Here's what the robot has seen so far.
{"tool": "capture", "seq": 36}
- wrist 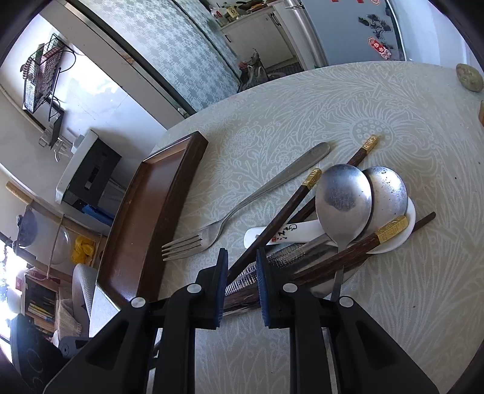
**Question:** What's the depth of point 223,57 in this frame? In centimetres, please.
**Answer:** About 129.4 centimeters.

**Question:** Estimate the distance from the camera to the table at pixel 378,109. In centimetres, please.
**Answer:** It's roughly 14.4 centimeters from the lens.

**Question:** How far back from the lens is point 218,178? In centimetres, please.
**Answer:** I'd estimate 22.3 centimeters.

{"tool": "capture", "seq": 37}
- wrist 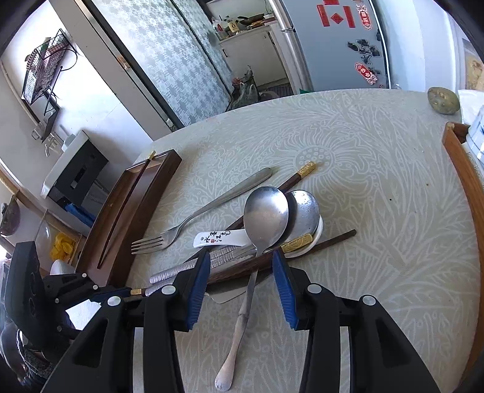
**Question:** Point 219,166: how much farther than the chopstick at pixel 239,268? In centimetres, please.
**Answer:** 12.0 centimeters, approximately.

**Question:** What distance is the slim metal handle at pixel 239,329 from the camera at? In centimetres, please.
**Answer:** Roughly 12.3 centimeters from the viewpoint.

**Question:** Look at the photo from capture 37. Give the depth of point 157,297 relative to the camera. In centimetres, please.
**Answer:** Point 157,297 sits about 6.8 centimeters away.

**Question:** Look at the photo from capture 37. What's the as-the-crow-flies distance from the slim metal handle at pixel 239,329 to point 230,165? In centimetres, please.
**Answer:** Somewhere around 20.0 centimeters.

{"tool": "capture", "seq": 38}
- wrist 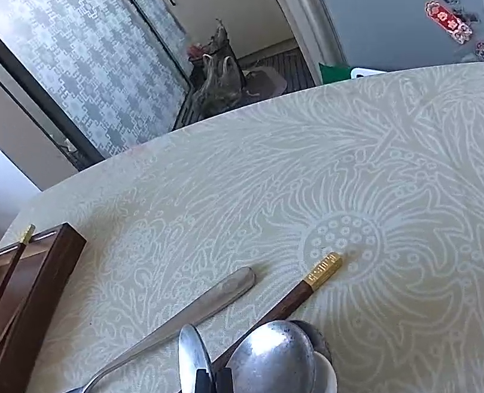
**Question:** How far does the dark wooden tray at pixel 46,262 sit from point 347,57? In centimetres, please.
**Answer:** Looks like 70.4 centimeters.

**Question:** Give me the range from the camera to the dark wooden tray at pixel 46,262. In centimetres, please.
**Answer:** I'd say 27.4 centimeters.

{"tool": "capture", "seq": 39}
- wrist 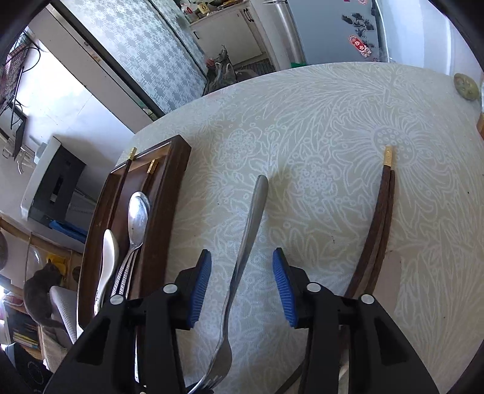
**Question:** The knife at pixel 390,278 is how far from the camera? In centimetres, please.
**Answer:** I'd say 8.6 centimeters.

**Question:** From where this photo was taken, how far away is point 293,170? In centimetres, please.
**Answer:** That's 15.4 centimeters.

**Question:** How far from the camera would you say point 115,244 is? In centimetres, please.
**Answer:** Close to 17.0 centimeters.

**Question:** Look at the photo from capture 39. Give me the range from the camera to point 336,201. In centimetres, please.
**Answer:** That's 12.7 centimeters.

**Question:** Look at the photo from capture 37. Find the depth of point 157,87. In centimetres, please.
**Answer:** I'd say 80.9 centimeters.

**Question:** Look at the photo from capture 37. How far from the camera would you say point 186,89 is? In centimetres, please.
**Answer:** The depth is 104.5 centimeters.

